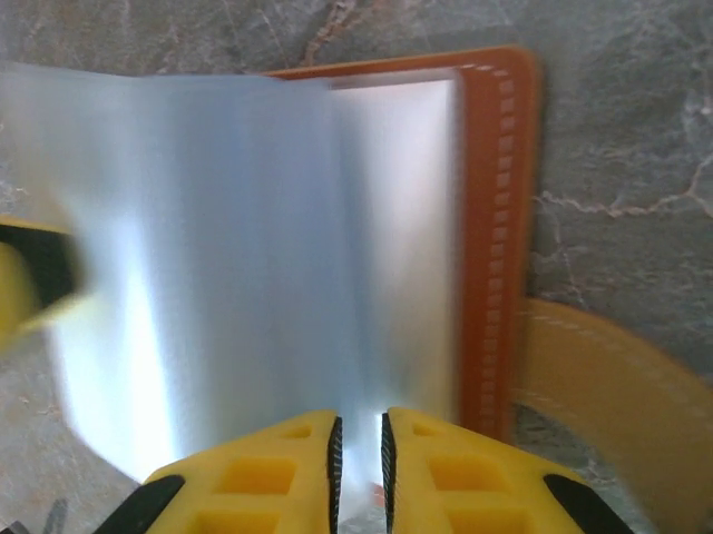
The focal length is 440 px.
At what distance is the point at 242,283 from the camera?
0.098 metres

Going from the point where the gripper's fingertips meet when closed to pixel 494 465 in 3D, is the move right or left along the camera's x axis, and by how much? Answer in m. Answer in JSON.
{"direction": "right", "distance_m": 0.021}

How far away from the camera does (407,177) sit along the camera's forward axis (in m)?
0.081

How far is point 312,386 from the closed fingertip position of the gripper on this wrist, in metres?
0.016

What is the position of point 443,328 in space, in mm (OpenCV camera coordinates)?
(16, 13, 87)

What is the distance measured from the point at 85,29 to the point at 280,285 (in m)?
0.099

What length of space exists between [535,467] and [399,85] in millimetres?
68

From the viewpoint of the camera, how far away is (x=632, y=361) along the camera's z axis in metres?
0.071

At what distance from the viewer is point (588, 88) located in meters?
0.064

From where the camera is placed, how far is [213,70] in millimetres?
103

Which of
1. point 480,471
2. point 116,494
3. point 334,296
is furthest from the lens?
point 116,494

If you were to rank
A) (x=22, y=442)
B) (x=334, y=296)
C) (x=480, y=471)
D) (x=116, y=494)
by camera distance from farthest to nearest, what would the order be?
1. (x=22, y=442)
2. (x=116, y=494)
3. (x=334, y=296)
4. (x=480, y=471)

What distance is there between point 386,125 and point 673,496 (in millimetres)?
82

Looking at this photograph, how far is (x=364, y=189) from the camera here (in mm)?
86

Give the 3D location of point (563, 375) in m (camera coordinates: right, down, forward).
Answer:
(0.036, 0.020, 0.078)

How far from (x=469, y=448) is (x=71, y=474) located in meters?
0.272

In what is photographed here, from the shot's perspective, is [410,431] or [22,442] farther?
[22,442]

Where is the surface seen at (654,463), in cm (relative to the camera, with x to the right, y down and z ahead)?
(5.0, 3.4, 7.4)

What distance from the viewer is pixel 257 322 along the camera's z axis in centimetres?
10.0

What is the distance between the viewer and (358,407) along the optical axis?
0.334 feet

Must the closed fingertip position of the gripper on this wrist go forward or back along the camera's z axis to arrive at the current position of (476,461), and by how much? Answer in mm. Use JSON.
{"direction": "back", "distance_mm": 22}

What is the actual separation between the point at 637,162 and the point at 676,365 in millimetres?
33

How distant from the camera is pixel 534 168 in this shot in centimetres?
7.2

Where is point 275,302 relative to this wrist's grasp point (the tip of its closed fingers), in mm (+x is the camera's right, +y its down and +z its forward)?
(-20, -26, 5)

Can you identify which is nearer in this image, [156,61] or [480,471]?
[480,471]

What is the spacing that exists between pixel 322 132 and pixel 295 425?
0.186 ft

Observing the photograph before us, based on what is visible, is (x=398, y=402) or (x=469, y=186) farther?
(x=398, y=402)
